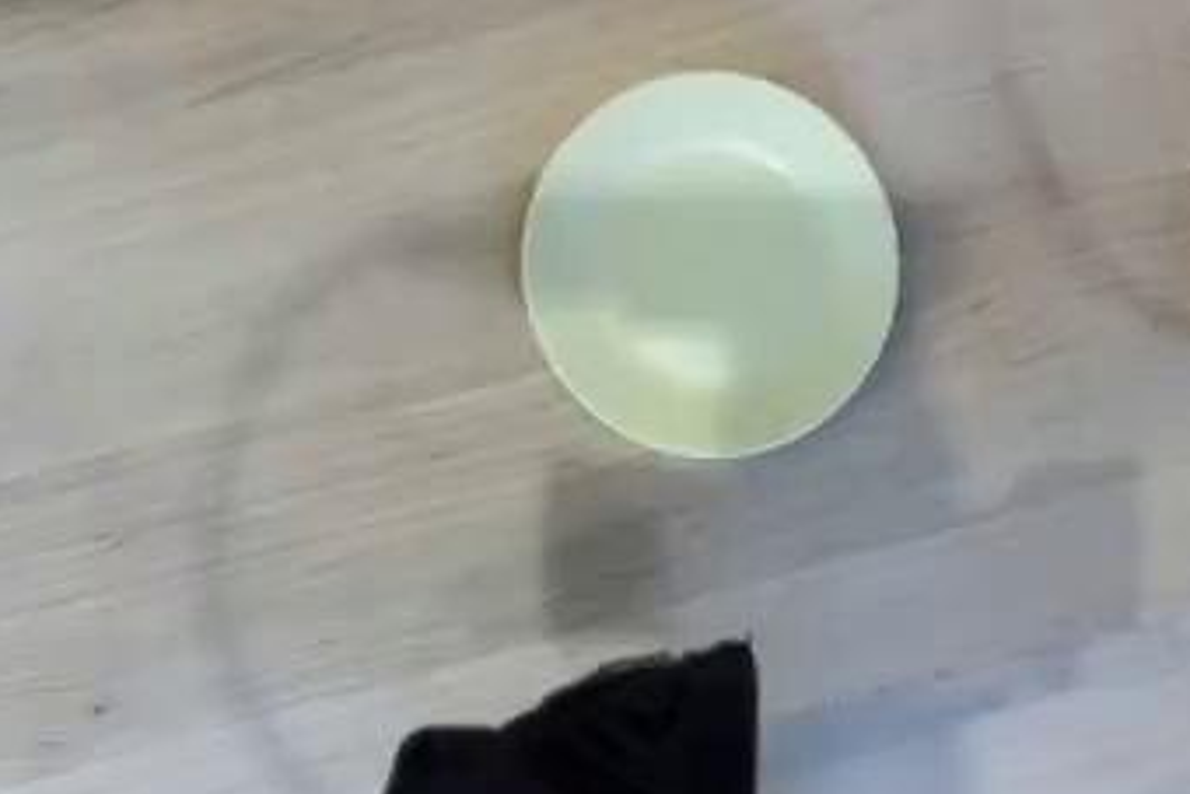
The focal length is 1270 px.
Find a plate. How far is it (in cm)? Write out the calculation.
Location: (708, 264)
Edge pixels: (708, 71), (708, 459)
Size in the image = 459 − 71 = 388 px
Real size ≈ 11.6 cm
Depth = focal length × real size / size in the image = 1270 × 11.6 / 388 = 38.0 cm
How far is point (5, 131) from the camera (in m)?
0.37
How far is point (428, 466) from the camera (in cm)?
40.0
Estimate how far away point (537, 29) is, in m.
0.38
